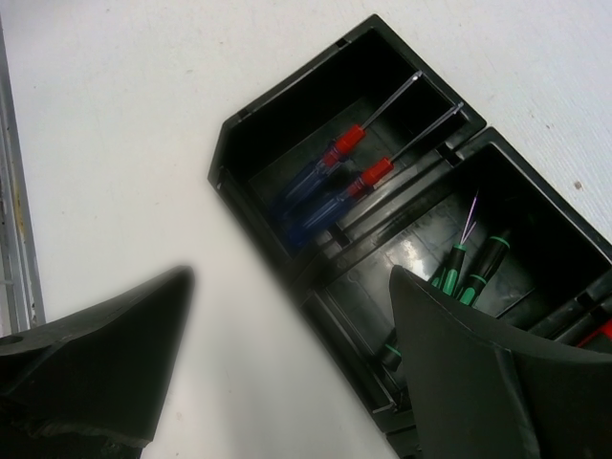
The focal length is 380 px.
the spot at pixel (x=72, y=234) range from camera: 0.366 metres.
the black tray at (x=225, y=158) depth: 0.296 metres.
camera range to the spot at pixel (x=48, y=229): 0.372 metres.
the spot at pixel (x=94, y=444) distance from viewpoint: 0.083 metres.
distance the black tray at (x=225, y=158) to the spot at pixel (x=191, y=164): 0.081 metres.
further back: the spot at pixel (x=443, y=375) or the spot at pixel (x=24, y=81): The spot at pixel (x=24, y=81).
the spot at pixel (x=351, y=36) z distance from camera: 0.275 metres.
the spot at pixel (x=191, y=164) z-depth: 0.362 metres.
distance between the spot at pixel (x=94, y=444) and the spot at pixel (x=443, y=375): 0.084 metres.
